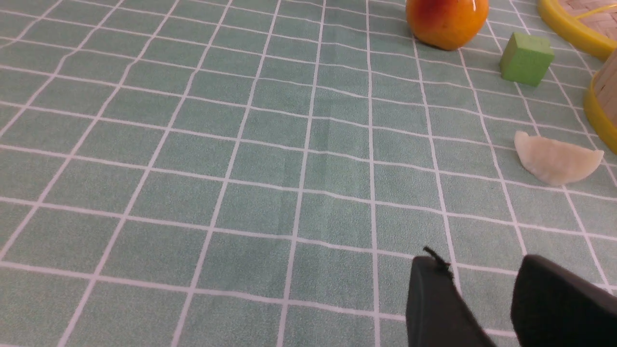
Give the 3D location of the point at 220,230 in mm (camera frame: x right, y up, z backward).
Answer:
(-51, -29, -245)

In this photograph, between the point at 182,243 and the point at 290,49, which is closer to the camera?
the point at 182,243

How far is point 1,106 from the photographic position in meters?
0.29

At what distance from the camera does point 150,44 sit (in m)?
0.37

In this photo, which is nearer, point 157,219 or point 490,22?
point 157,219

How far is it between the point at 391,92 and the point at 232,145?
153 millimetres

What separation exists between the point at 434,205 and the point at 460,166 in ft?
0.16

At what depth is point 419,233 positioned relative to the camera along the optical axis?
266 mm

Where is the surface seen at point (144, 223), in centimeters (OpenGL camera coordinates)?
(-9.2, -2.4, -24.2)

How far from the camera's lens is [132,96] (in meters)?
0.32

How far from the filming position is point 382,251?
25.1cm

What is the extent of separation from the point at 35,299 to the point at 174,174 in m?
0.10

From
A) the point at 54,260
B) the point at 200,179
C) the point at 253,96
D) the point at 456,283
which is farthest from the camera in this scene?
the point at 253,96

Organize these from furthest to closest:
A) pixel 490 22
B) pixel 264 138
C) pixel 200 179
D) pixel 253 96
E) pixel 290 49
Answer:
1. pixel 490 22
2. pixel 290 49
3. pixel 253 96
4. pixel 264 138
5. pixel 200 179

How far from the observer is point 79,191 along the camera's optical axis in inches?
9.87

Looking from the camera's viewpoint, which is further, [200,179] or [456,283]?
[200,179]

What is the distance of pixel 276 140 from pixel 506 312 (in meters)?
0.21

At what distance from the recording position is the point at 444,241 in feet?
0.87

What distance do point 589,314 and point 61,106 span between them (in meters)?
0.32

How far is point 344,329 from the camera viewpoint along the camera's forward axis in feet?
0.70

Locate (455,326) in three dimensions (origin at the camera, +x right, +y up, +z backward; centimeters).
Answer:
(2.8, -2.9, -8.6)

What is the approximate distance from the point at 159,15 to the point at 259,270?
0.952 ft

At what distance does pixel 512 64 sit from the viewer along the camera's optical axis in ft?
1.33
